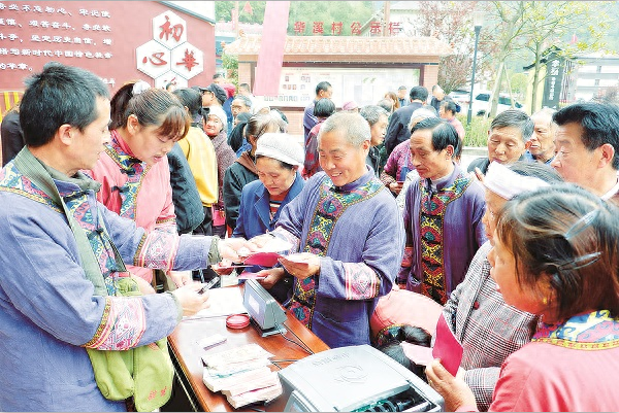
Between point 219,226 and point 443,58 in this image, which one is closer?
point 219,226

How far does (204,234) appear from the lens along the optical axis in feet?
13.4

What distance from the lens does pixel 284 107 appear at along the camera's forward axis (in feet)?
42.8

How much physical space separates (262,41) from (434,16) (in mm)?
15204

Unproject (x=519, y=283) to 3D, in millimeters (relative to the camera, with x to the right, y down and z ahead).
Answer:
(483, 178, 1056)

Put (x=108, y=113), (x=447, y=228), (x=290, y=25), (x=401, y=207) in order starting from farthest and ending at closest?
1. (x=290, y=25)
2. (x=401, y=207)
3. (x=447, y=228)
4. (x=108, y=113)

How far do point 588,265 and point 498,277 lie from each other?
20 cm

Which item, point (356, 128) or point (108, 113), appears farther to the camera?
point (356, 128)

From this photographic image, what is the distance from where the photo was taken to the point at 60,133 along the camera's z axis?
1366mm

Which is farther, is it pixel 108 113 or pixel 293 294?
pixel 293 294

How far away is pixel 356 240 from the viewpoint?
2.16m

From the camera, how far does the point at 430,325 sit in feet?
6.92

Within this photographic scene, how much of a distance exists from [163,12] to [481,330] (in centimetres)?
922

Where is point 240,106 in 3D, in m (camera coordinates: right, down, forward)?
(-1.05, -1.54, 7.04)

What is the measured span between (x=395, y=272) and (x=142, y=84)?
158 cm

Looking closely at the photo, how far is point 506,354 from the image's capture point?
5.05 feet

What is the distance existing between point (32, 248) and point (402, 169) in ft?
11.8

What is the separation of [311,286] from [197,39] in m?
8.41

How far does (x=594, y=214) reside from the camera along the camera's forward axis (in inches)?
38.1

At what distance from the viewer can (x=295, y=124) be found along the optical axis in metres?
13.3

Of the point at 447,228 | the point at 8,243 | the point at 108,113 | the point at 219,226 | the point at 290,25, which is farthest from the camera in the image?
the point at 290,25

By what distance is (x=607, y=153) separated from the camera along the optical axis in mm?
2074

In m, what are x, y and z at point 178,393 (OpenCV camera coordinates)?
(-0.60, 0.87, 2.12)
